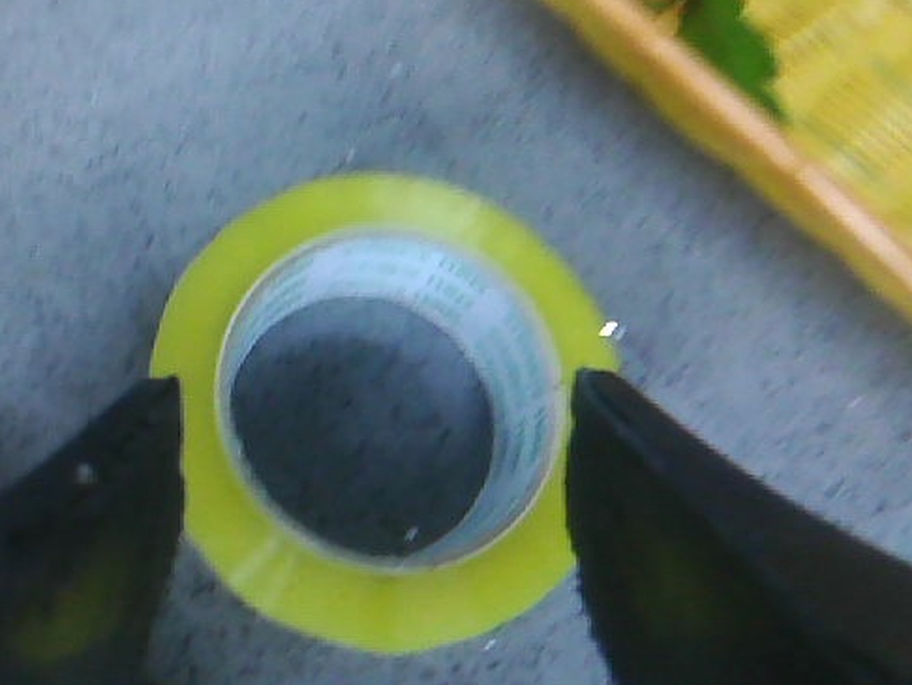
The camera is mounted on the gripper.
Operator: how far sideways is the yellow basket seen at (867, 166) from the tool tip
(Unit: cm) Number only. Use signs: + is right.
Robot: 16.2
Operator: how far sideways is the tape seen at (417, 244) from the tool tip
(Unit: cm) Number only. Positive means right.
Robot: 1.3
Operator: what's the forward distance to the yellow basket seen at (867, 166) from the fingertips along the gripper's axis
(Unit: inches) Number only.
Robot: 7.4
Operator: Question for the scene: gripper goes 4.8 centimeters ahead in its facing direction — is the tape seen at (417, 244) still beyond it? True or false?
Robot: True
